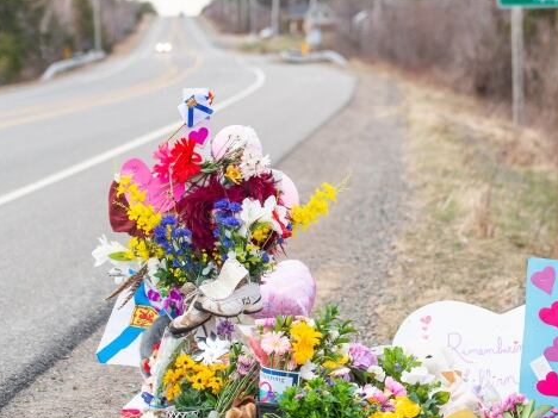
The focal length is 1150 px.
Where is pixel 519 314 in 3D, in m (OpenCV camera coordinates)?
(1.00, 0.44, 4.70)

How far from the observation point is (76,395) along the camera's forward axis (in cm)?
485

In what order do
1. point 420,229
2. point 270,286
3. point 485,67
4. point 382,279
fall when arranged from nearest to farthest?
point 270,286 → point 382,279 → point 420,229 → point 485,67

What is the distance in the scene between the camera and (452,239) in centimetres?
834

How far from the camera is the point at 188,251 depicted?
13.8 ft

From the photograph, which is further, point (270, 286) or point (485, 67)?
point (485, 67)

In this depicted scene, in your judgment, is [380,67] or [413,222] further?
[380,67]

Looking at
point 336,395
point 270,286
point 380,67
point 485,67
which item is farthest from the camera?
point 380,67

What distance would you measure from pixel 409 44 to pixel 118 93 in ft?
45.8

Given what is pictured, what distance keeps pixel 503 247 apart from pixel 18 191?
14.3 feet

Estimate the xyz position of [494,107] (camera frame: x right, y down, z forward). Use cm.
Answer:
(417, -197, 2205)

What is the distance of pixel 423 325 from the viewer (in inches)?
187

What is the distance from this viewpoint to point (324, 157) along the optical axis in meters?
13.1

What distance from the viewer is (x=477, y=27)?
26886mm

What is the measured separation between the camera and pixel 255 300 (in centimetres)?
414

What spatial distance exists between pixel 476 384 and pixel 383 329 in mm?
1506

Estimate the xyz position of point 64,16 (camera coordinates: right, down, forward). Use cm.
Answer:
(-1291, -1167, 7020)

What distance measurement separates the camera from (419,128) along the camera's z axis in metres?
16.4

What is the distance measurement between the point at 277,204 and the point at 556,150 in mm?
11943

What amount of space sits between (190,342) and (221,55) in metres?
53.6

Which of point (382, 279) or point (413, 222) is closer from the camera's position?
point (382, 279)

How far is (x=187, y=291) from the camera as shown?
423cm

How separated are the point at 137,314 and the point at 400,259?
328 cm
